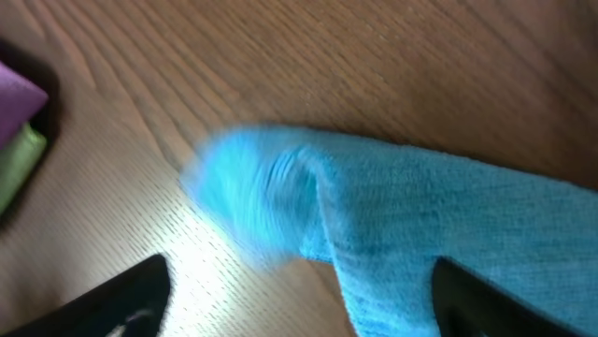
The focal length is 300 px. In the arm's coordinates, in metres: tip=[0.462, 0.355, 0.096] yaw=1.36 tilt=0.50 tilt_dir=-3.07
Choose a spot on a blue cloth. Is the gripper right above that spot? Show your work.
Blue cloth: pixel (368, 205)
Where the gripper would land: (319, 231)
Offset right in the picture ≈ 0.029 m
Offset up in the picture ≈ 0.017 m
Picture right, in the arm's axes = (cos(yaw), sin(yaw)) = (cos(1.36), sin(1.36)) = (0.209, 0.978)
Picture up, in the arm's axes = (-sin(yaw), cos(yaw)) = (-0.978, 0.209)
Move = offset right × picture right + offset up × picture up = 0.029 × (0.209, 0.978) + 0.017 × (-0.978, 0.209) = (-0.011, 0.032) m
Target = tip + move = (0.462, 0.355) + (-0.011, 0.032) = (0.451, 0.387) m
Distance to move = √((-0.011)² + 0.032²) = 0.034 m
Lined up (within 0.02 m)? 0.034 ≥ 0.02, so no
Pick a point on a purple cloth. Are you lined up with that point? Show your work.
Purple cloth: pixel (23, 98)
Where the gripper would land: (319, 231)
Offset right in the picture ≈ -0.207 m
Offset up in the picture ≈ 0.088 m
Picture right, in the arm's axes = (cos(yaw), sin(yaw)) = (cos(1.36), sin(1.36)) = (0.209, 0.978)
Picture up, in the arm's axes = (-sin(yaw), cos(yaw)) = (-0.978, 0.209)
Move = offset right × picture right + offset up × picture up = -0.207 × (0.209, 0.978) + 0.088 × (-0.978, 0.209) = (-0.129, -0.184) m
Target = tip + move = (0.462, 0.355) + (-0.129, -0.184) = (0.333, 0.171) m
Distance to move = √((-0.129)² + (-0.184)²) = 0.225 m
Lined up (within 0.02 m)? 0.225 ≥ 0.02, so no
